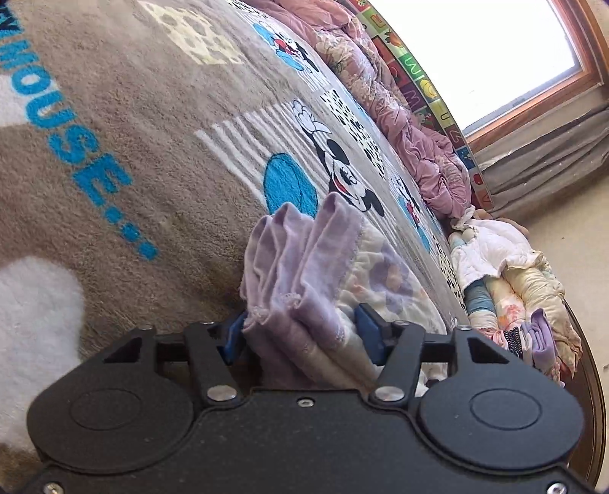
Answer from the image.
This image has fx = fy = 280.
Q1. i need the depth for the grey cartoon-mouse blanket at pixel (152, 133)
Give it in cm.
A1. 15.6

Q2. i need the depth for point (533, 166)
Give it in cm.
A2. 141.0

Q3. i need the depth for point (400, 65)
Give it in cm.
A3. 135.0

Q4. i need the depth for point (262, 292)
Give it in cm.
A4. 12.3

